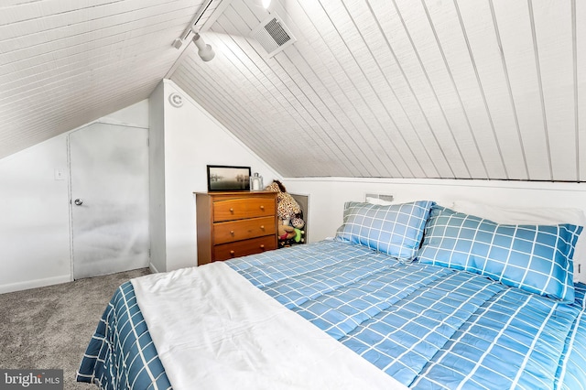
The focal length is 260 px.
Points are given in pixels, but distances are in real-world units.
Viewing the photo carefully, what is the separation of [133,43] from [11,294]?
2.79m

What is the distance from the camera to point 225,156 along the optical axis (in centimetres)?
320

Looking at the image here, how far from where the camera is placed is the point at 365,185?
8.66ft

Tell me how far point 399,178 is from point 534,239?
45.6 inches

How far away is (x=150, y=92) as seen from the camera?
9.96 ft

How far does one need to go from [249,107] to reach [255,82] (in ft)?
1.21

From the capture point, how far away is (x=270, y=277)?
4.53 feet

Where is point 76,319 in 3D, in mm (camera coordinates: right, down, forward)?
(-1765, 1019, 2098)

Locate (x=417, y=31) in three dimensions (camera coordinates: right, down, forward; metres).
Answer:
(0.62, -0.82, 1.29)

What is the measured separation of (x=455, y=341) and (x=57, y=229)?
3.65 metres

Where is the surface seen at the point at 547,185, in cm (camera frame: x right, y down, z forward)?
(161, -6, 163)

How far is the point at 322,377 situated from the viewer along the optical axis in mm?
696

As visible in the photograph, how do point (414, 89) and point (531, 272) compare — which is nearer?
point (531, 272)

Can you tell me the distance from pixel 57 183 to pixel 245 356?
10.4 feet

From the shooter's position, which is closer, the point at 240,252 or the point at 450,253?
the point at 450,253

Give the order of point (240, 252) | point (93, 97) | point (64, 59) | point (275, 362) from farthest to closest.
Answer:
1. point (240, 252)
2. point (93, 97)
3. point (64, 59)
4. point (275, 362)

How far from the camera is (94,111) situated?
2.53 meters

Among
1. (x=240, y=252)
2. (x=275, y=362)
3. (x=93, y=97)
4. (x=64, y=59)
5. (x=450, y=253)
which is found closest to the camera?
(x=275, y=362)

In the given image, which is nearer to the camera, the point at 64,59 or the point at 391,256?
the point at 64,59

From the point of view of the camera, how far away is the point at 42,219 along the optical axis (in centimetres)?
271

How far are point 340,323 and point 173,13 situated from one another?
1748 millimetres

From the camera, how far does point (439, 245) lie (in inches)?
64.1

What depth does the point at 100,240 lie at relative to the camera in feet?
9.93
